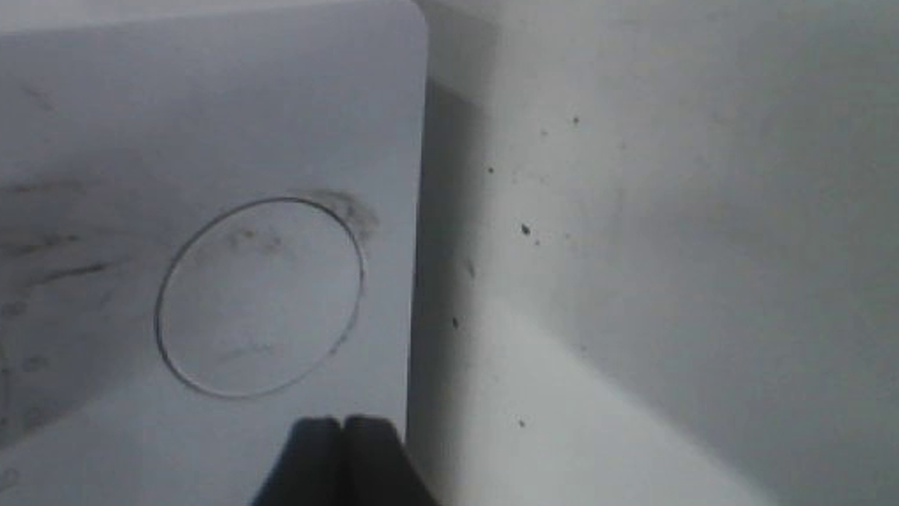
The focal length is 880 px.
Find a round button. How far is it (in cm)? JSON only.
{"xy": [260, 297], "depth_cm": 13.9}
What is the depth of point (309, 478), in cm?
9.7
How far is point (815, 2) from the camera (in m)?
0.10
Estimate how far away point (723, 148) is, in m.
0.11
